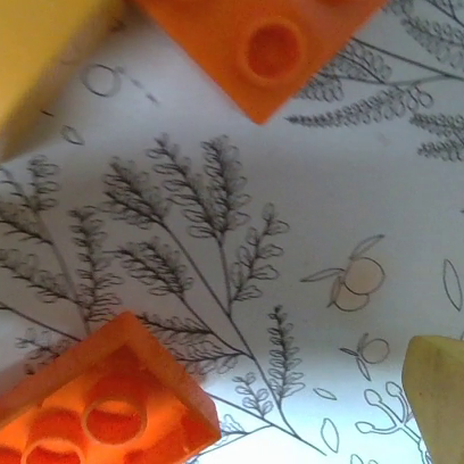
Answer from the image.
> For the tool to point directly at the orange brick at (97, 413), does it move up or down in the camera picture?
Down.
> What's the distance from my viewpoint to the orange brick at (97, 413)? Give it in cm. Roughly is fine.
About 9cm.
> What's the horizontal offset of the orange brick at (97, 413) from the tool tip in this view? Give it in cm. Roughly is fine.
2cm left.
